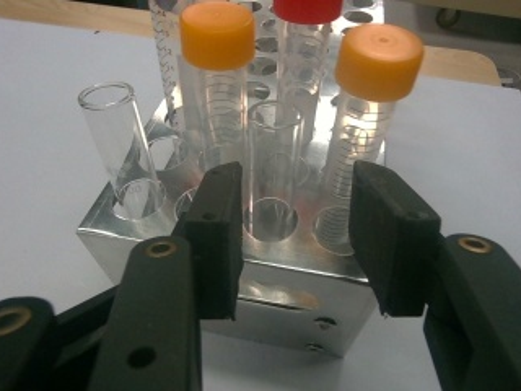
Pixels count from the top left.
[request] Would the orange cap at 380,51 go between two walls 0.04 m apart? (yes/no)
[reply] Yes.
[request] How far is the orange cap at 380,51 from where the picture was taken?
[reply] 8.6 cm.
